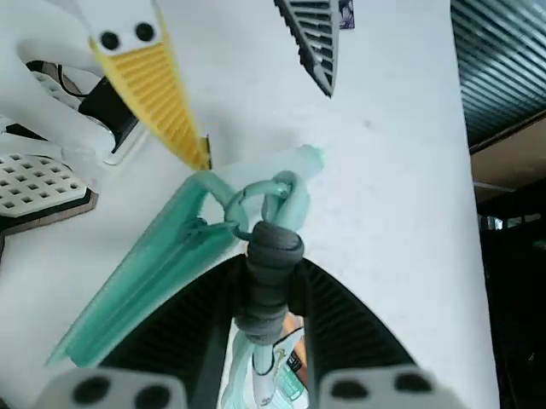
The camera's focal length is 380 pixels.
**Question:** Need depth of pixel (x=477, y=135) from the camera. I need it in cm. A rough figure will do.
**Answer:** 110

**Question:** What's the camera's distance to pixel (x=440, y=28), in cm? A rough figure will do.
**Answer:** 62

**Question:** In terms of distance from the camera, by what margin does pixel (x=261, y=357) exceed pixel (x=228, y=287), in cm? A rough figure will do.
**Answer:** 3

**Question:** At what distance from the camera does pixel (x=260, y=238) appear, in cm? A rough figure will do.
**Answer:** 12

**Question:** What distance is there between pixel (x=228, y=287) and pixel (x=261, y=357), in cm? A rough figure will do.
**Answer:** 5

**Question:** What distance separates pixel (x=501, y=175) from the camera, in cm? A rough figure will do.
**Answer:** 124

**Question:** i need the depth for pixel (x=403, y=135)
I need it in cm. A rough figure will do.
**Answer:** 52

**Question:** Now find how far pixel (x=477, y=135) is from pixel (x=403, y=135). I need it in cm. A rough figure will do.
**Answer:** 71

